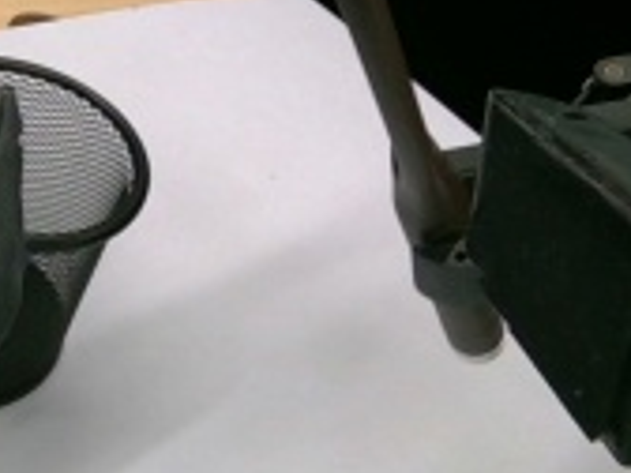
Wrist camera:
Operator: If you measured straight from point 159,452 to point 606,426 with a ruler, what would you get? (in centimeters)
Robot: 25.8 centimeters
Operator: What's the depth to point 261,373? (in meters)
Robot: 0.372 meters
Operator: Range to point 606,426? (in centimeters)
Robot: 8.7 centimeters
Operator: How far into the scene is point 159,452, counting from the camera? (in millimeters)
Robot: 320 millimeters
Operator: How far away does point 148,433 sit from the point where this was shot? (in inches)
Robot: 12.7 inches
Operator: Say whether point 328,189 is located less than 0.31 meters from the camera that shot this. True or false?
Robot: false
